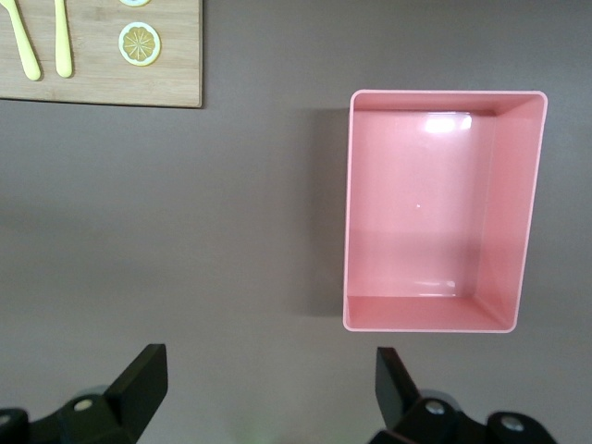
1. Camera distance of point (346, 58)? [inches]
20.2 inches
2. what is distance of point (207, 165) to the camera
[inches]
21.7 inches
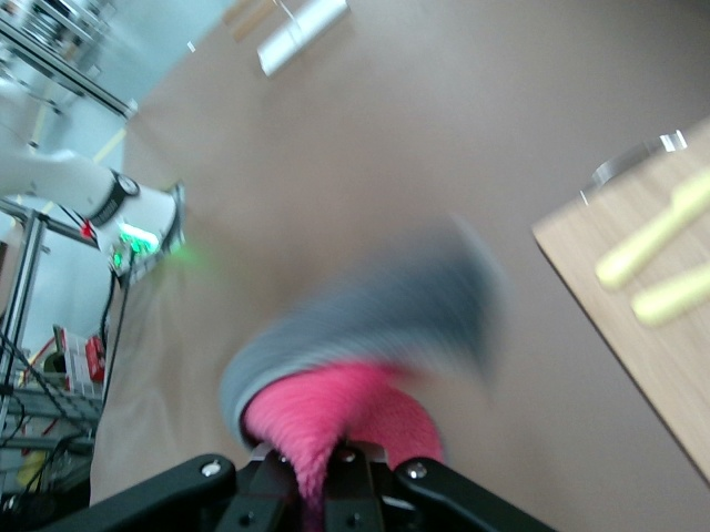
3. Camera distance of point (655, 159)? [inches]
17.3 inches
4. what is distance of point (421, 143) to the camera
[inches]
24.8 inches
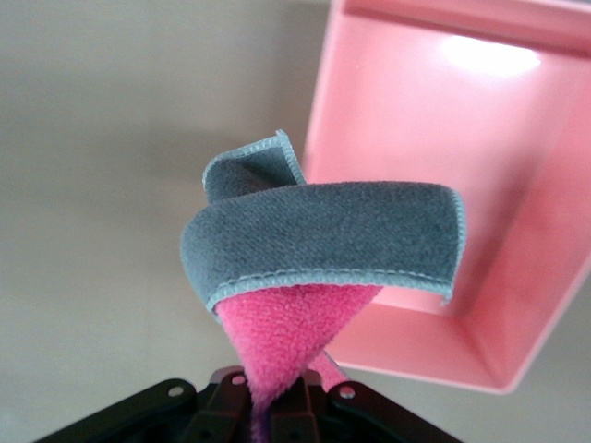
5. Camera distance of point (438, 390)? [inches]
19.2 inches
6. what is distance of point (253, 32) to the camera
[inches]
12.5 inches
